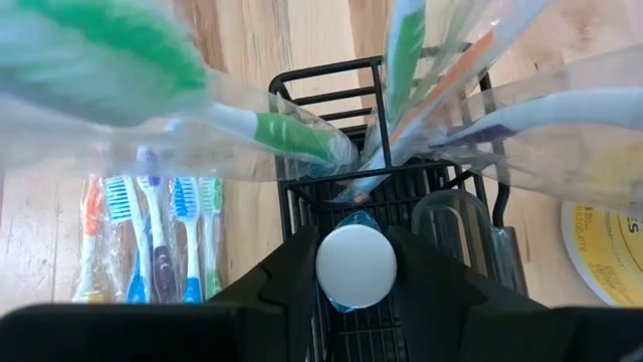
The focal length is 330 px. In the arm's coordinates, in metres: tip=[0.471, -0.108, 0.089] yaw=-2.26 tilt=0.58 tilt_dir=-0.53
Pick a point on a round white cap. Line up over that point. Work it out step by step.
Round white cap: at (356, 264)
Where the gripper would land: (353, 237)
Error right in the picture ≈ 0.001 m
Error up in the picture ≈ -0.009 m
Picture right, in the arm's axes = (cos(yaw), sin(yaw)) = (cos(-2.26), sin(-2.26)) = (-0.636, -0.772)
Picture up, in the arm's axes = (-sin(yaw), cos(yaw)) = (0.772, -0.636)
Move = error right * picture right + error up * picture up = 0.001 * (-0.636, -0.772) + (-0.009) * (0.772, -0.636) = (-0.008, 0.005) m
New position = tip + move = (0.471, -0.108) + (-0.008, 0.005) = (0.463, -0.103) m
Length of the move = sqrt((-0.008)^2 + 0.005^2) = 0.009 m
Lined up to begin with (within 0.02 m)? 0.009 < 0.02, so yes
